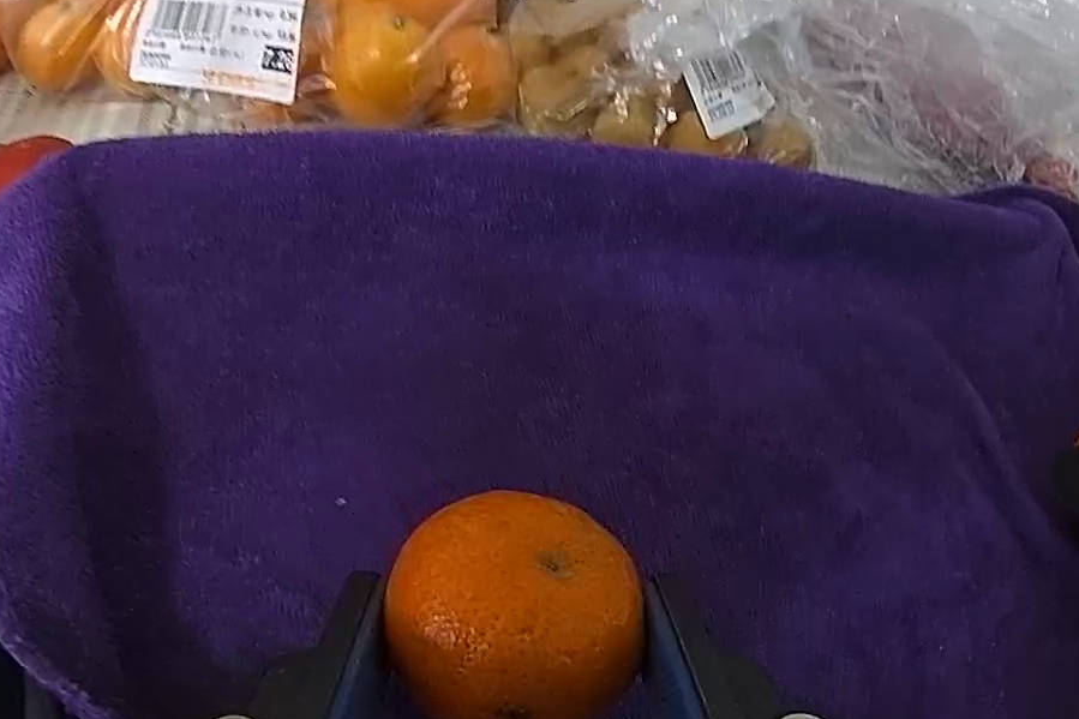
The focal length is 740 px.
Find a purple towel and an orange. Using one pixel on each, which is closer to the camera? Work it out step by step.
Purple towel: at (223, 365), depth ≈ 14.6 cm
Orange: at (516, 630), depth ≈ 9.9 cm
Depths: 9.9 < 14.6
Closer: orange
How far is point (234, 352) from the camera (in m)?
0.15
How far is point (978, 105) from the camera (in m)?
0.23
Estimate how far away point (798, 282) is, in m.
0.20
